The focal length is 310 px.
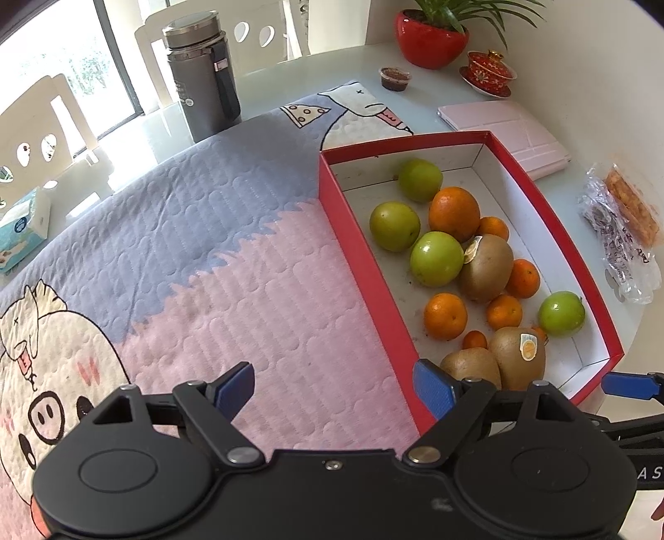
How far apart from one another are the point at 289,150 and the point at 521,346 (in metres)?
0.325

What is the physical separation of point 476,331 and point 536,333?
2.27 inches

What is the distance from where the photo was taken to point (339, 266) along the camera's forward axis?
29.4cm

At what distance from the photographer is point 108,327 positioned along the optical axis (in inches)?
10.12

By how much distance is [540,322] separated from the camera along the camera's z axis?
26.6cm

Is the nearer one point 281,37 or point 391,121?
point 391,121

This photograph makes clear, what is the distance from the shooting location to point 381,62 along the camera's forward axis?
50.4 cm

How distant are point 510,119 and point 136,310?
656mm

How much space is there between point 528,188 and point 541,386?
0.289m

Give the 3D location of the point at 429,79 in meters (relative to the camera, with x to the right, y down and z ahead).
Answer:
(0.193, -0.421, 0.490)

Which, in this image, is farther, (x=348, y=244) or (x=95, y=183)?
(x=95, y=183)

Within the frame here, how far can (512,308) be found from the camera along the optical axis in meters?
0.255

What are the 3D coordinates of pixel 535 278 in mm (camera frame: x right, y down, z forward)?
(207, -12, 267)

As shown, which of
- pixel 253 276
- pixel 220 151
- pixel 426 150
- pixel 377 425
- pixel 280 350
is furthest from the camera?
pixel 220 151

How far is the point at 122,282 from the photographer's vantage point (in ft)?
0.905

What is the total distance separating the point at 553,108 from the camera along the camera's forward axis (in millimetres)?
429

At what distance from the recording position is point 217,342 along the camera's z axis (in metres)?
0.261
